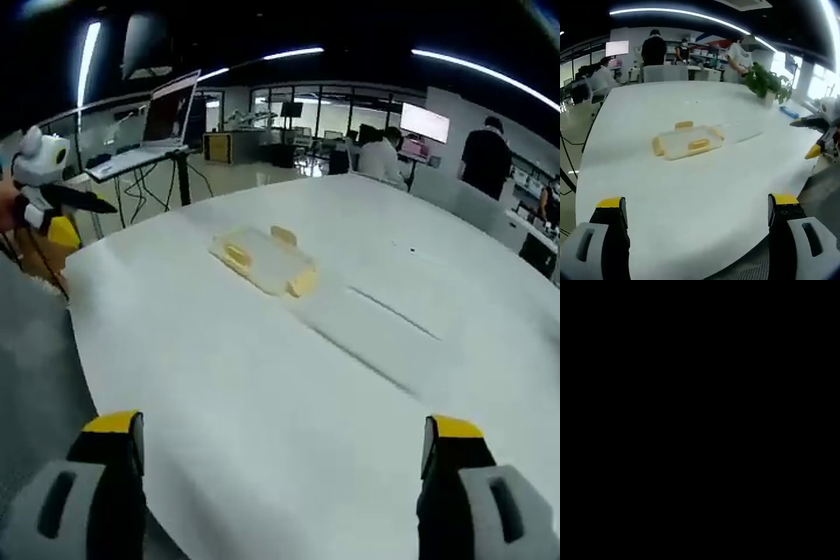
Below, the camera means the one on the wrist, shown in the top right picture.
the point at [761, 215] depth estimate = 19cm
more remote of the potted plant at [766, 84] and the white table at [682, 187] = the potted plant
the point at [706, 191] depth estimate = 23cm
viewer distance to the point at [689, 176] = 26cm
the point at [738, 84] range from camera = 135cm
camera range to the point at [674, 132] = 36cm
less depth (the point at [717, 95] vs the point at [756, 136]) = the point at [756, 136]
